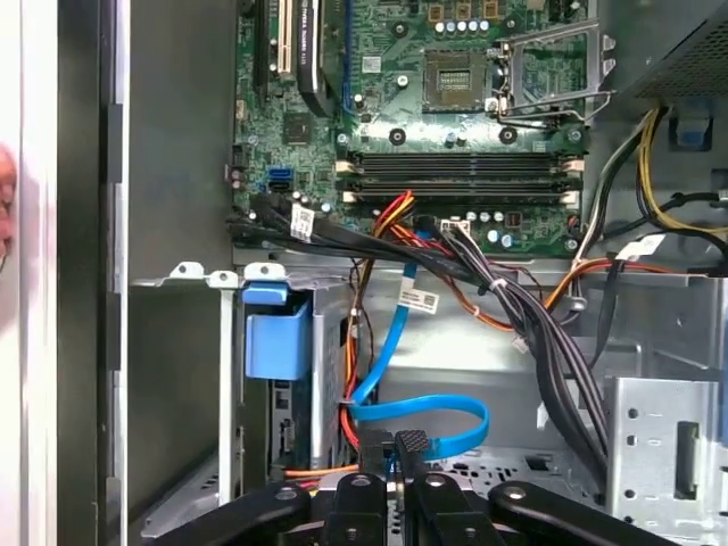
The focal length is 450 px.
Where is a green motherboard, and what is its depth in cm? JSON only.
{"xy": [413, 125], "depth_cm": 31.4}
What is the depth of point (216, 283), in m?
0.186
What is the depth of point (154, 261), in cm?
21.1
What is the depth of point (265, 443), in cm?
19.2
